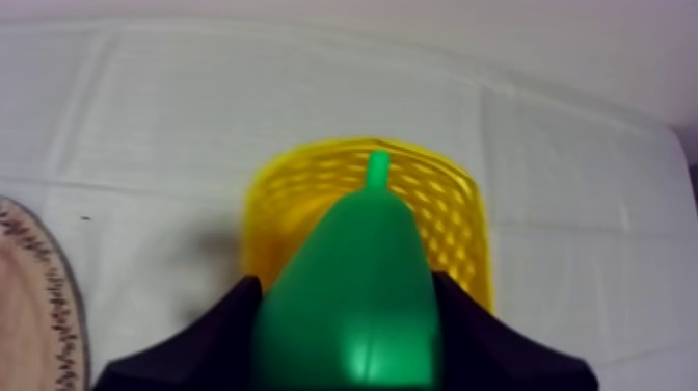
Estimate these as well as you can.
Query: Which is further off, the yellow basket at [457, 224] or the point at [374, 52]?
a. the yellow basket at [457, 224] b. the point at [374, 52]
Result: b
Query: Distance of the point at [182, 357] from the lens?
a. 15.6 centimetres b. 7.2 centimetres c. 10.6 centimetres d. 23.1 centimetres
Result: b
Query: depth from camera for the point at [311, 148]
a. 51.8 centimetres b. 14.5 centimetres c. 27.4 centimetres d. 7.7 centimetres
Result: c
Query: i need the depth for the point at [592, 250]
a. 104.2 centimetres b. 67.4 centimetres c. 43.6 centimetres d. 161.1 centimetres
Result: c
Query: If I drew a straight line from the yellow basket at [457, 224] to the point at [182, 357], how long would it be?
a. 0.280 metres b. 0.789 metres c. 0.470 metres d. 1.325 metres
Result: a
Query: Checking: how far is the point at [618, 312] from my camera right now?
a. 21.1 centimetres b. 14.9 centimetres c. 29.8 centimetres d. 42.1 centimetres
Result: d
